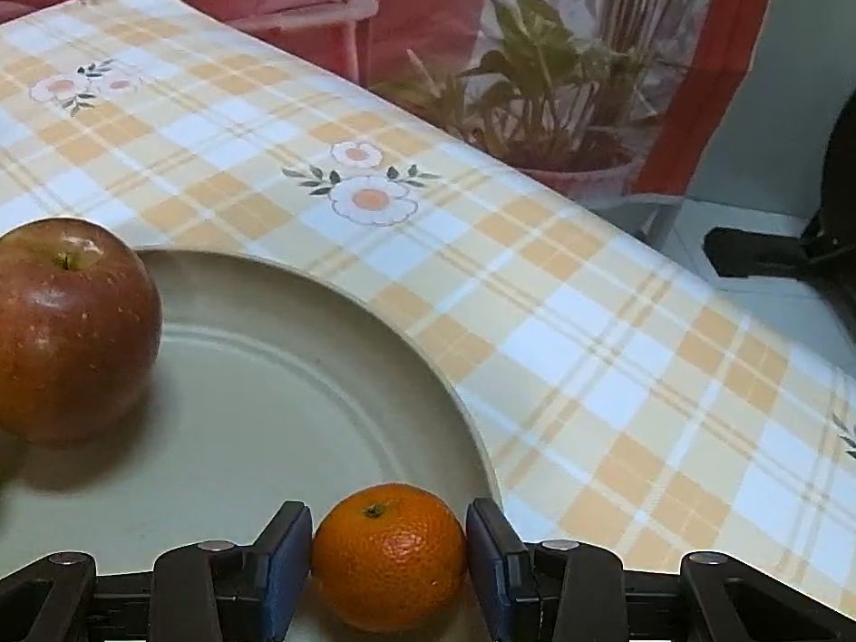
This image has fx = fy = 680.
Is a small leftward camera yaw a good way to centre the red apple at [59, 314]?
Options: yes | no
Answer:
yes
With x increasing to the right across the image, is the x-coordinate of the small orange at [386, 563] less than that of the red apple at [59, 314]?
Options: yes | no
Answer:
no
